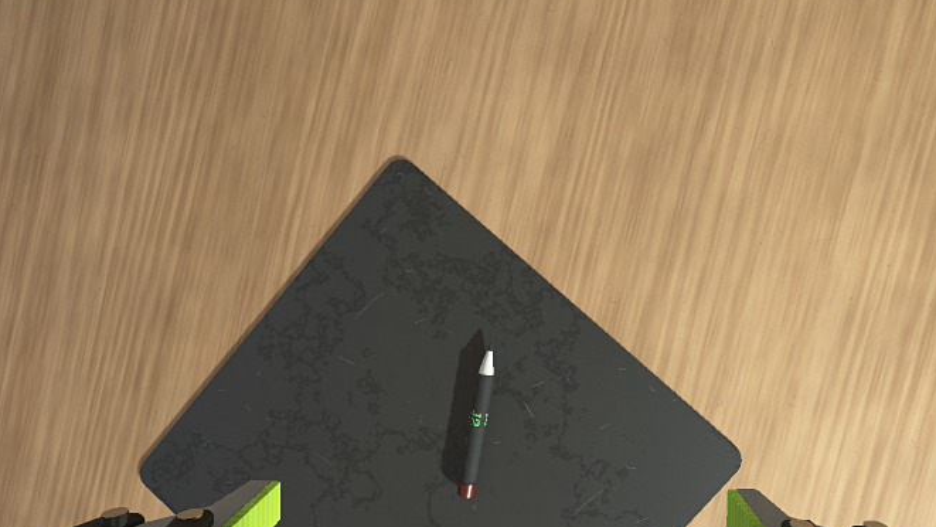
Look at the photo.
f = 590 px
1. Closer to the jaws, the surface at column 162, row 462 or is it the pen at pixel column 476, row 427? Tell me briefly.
That's the pen at pixel column 476, row 427.
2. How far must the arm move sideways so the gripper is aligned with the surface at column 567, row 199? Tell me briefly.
Probably 2.5 cm right.
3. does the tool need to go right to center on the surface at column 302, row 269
Nope
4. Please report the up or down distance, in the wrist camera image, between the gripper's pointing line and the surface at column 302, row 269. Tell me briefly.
Go 4.4 cm up.
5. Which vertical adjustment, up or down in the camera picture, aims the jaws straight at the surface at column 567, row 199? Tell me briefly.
Camera frame says up.
